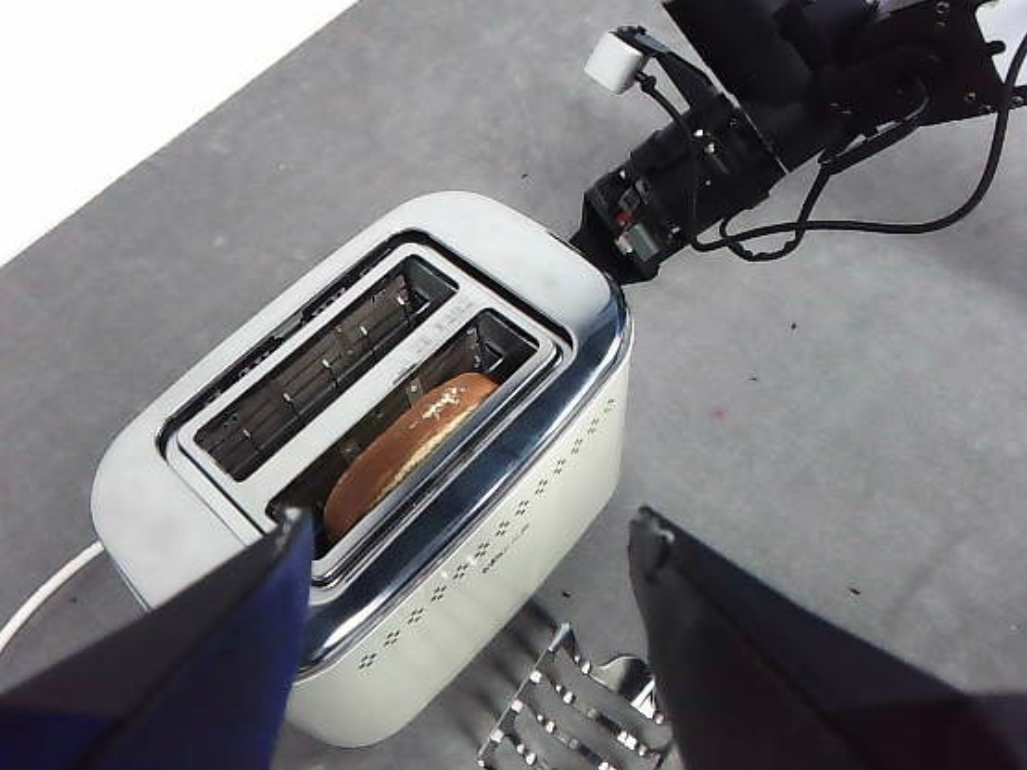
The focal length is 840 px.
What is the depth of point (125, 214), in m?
0.713
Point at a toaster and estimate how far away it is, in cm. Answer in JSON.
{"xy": [453, 284], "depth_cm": 41.6}
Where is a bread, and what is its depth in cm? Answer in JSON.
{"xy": [432, 418], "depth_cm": 37.0}
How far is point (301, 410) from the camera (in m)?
0.425
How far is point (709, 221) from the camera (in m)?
0.478
